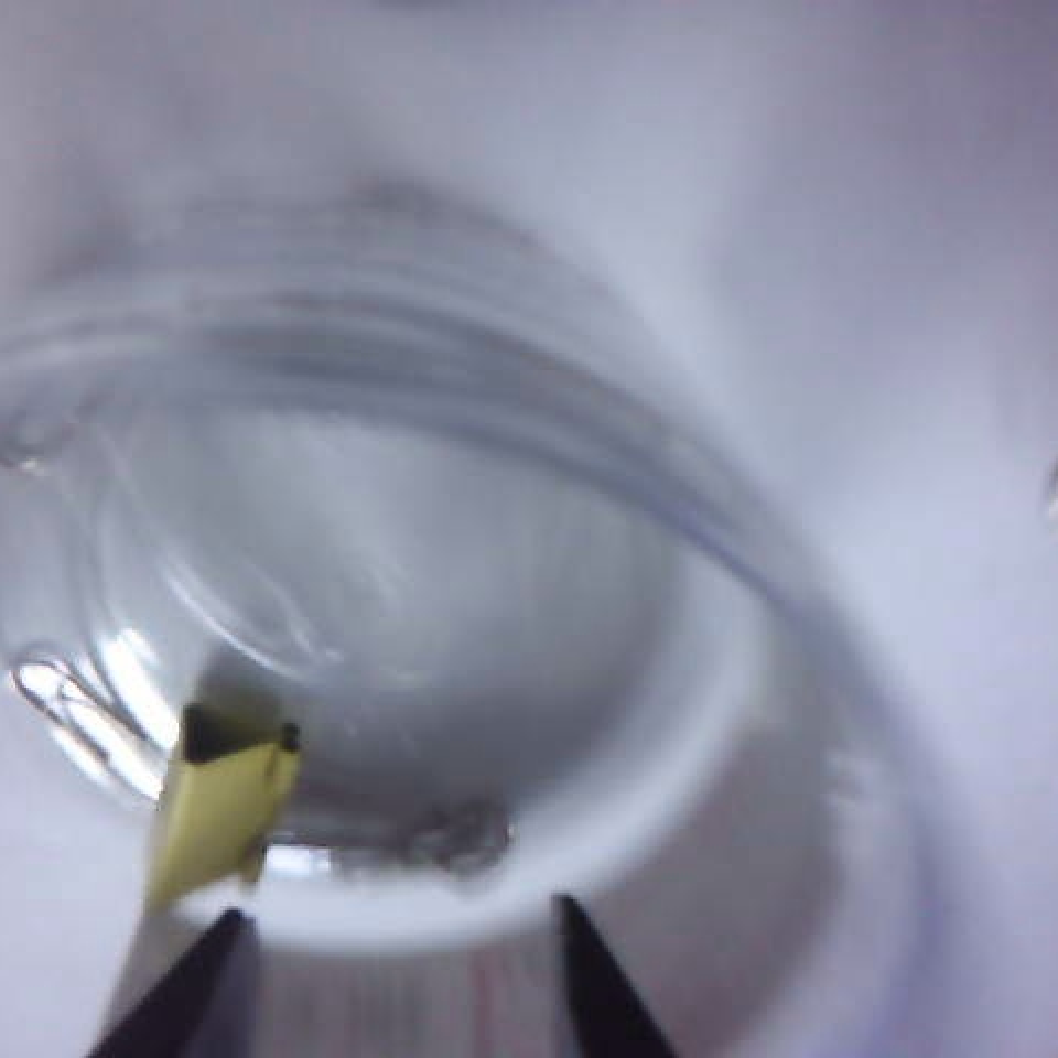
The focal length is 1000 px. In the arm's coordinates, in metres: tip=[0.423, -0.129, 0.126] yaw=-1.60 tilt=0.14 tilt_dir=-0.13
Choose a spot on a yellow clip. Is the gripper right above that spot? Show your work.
Yellow clip: pixel (232, 776)
Where the gripper would land: (432, 699)
Gap right in the picture ~ -0.026 m
Gap up in the picture ~ -0.007 m
Picture right, in the arm's axes = (cos(yaw), sin(yaw)) = (cos(-1.60), sin(-1.60)) = (-0.029, -1.000)
Picture up, in the arm's axes = (-sin(yaw), cos(yaw)) = (1.000, -0.029)
Move = gap right * picture right + gap up * picture up = -0.026 * (-0.029, -1.000) + (-0.007) * (1.000, -0.029) = (-0.006, 0.026) m
Goal = tip + move = (0.423, -0.129) + (-0.006, 0.026) = (0.417, -0.103) m
Distance to move = sqrt((-0.006)**2 + 0.026**2) = 0.027 m
Lined up (within 0.02 m)? 0.027 >= 0.02, so no
